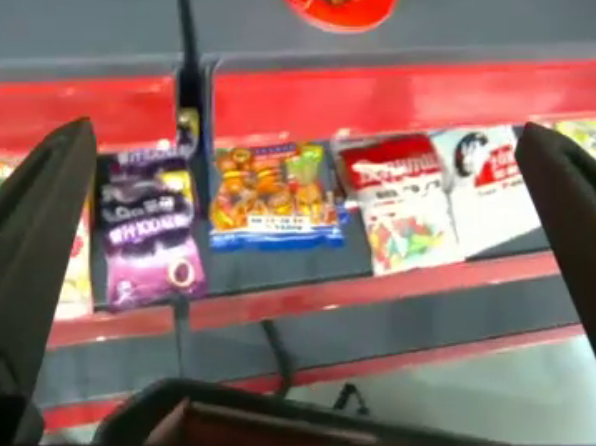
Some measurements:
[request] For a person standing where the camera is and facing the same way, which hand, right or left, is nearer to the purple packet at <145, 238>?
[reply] left
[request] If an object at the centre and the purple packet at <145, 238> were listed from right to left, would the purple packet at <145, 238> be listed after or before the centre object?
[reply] after
